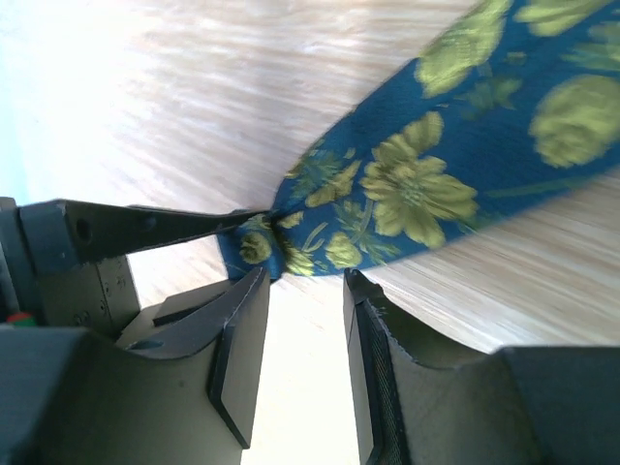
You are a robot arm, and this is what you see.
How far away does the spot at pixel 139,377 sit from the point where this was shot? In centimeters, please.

4.3 cm

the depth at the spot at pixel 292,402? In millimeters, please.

250 mm

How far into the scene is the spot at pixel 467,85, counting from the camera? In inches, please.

4.9 in

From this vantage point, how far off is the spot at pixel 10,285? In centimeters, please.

11.3 cm

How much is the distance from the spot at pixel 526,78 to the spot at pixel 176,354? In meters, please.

0.120 m

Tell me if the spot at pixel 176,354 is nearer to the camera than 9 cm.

yes

